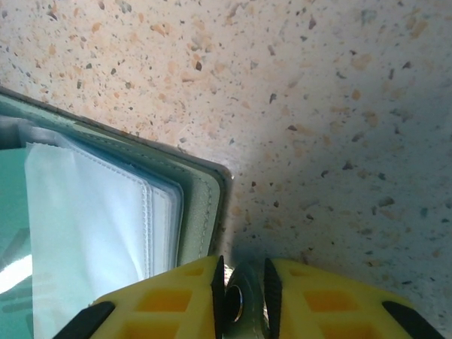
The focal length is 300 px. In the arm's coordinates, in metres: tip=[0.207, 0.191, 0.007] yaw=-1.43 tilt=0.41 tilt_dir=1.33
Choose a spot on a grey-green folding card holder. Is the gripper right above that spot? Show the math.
Grey-green folding card holder: at (203, 180)
Spot straight below the gripper: (246, 270)
Offset right in the image ≈ -0.013 m
Offset up in the image ≈ 0.029 m
Image right, in the arm's axes = (cos(yaw), sin(yaw)) = (cos(-1.43), sin(-1.43)) = (0.140, -0.990)
Image up, in the arm's axes = (-sin(yaw), cos(yaw)) = (0.990, 0.140)
Move = offset right · image right + offset up · image up = -0.013 · (0.140, -0.990) + 0.029 · (0.990, 0.140) = (0.027, 0.017) m
New position = tip + move = (0.207, 0.191) + (0.027, 0.017) = (0.234, 0.208) m
Length of the move = √(0.027² + 0.017²) = 0.032 m
Lined up (within 0.02 m)? 0.032 ≥ 0.02, so no
